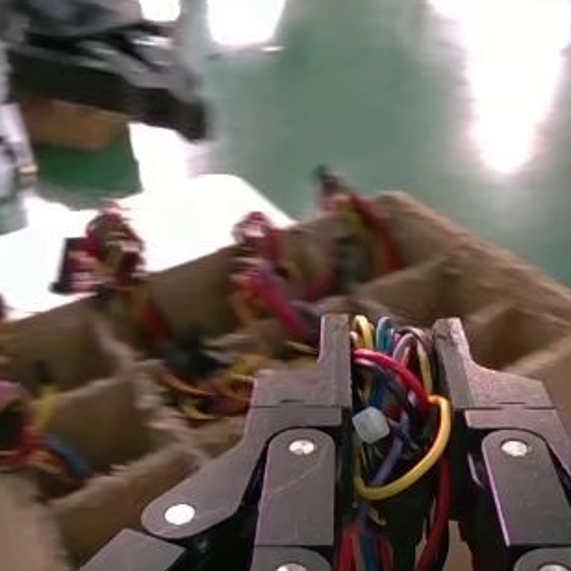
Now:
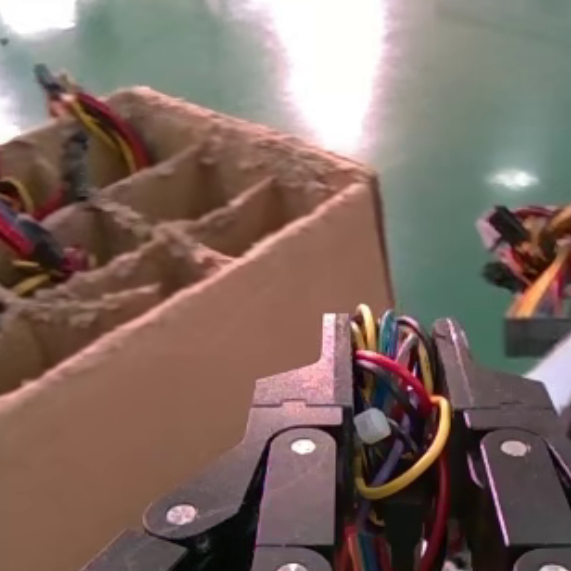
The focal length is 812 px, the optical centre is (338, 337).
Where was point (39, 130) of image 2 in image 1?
[312, 221]
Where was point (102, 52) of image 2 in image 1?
[296, 77]
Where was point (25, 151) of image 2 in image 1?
[298, 237]
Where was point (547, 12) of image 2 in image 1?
out of view
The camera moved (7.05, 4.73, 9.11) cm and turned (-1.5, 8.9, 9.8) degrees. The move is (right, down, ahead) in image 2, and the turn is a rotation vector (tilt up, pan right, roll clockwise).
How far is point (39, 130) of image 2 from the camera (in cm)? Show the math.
In image 1: (312, 221)
Lens distortion: small
Corrected for the turn = (312, 221) rotated by (1.5, -8.9, -9.8) degrees = (162, 214)
Parallax in x = 162 - 39 = 123 px
Pixels from centre = 162 - 338 = -176 px
Depth = (focal length × move right - pixels from centre × move ahead) / parallax = (812 × 7.05 - (-176) × 9.11) / 123 = (5724.6 - (-1603.36)) / 123 = 7327.96 / 123 = 59.6 cm
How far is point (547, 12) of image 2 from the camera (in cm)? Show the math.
In image 1: out of view, so can't triangulate
Depth by eye ≈ 366.9 cm
